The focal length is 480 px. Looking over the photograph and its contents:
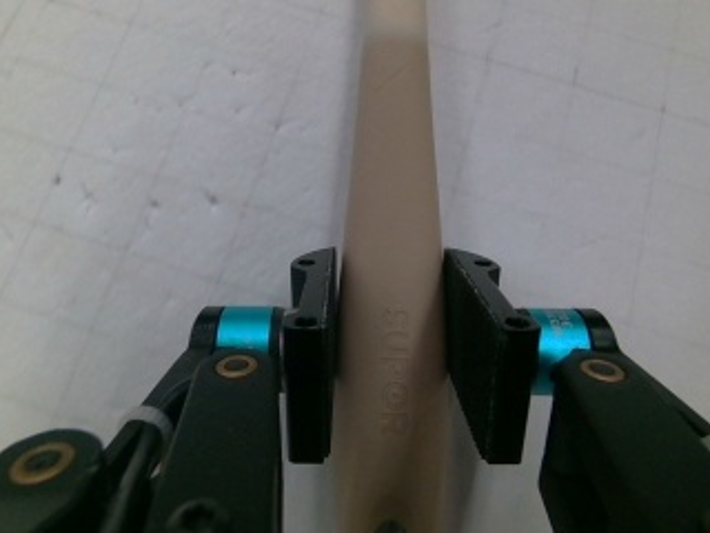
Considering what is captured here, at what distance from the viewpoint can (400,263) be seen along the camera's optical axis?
0.300 ft

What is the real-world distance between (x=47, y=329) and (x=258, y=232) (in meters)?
0.05

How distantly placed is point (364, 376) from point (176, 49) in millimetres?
101

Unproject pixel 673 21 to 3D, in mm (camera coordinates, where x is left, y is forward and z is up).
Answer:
(-91, 139, 70)

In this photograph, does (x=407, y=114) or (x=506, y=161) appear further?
(x=506, y=161)

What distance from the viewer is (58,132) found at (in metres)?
0.12

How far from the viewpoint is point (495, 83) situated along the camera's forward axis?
0.428ft

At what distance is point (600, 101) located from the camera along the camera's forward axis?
0.430 ft

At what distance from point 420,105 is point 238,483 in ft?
0.27

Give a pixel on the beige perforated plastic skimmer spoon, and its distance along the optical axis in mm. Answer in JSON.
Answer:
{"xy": [389, 254], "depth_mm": 92}

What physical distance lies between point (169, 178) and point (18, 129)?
4.1cm

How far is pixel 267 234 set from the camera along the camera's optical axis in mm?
117

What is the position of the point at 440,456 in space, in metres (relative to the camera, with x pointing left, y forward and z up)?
(-0.015, 0.084, -0.033)

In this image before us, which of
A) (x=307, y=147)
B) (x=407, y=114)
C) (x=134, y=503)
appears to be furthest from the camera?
(x=307, y=147)

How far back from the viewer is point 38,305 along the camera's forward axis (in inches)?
4.32

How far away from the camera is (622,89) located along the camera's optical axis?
132 mm

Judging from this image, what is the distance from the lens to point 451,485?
0.348 ft

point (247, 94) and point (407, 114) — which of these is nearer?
point (407, 114)
